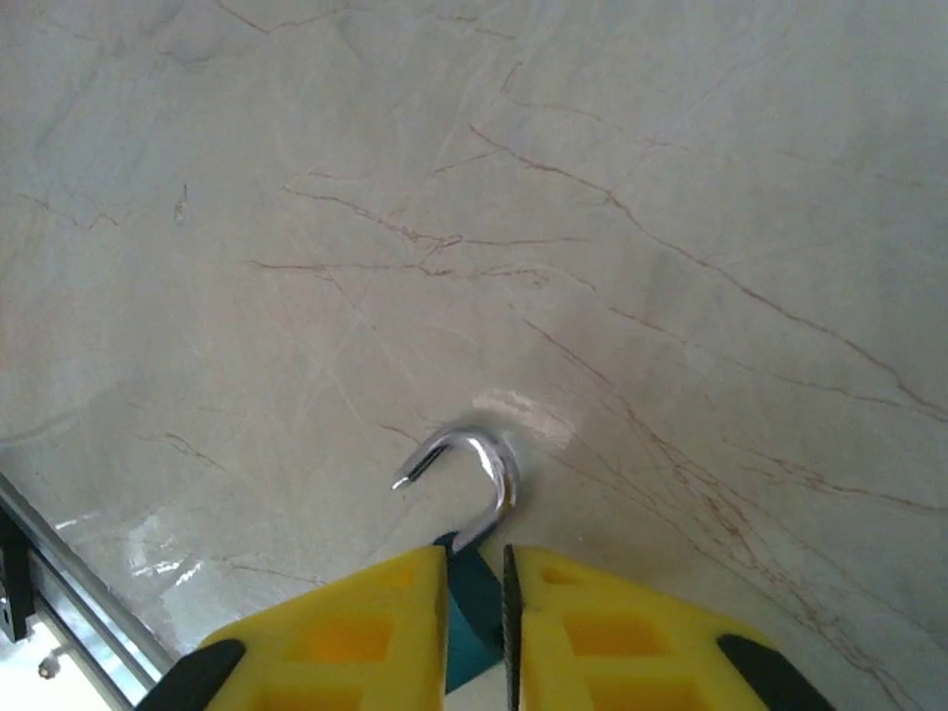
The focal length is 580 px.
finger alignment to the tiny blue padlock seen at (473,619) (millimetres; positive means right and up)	(0, -15)
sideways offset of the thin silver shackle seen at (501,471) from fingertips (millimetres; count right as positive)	5
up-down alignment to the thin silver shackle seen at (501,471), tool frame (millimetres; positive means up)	7
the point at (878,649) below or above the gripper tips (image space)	below
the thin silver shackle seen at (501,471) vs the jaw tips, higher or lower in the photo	higher
